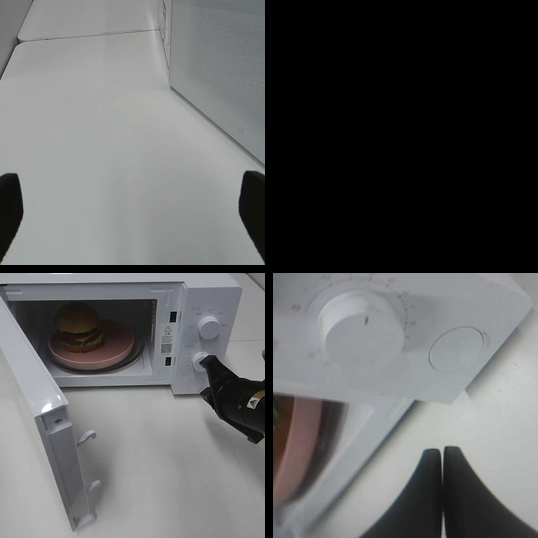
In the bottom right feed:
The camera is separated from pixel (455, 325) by 17.3 cm.
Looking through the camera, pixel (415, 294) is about 15.3 cm away.
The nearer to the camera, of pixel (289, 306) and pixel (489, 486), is pixel (289, 306).
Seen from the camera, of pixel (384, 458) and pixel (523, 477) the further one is pixel (384, 458).
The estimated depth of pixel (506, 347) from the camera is 21.2 cm.
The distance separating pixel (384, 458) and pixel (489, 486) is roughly 14.5 cm.
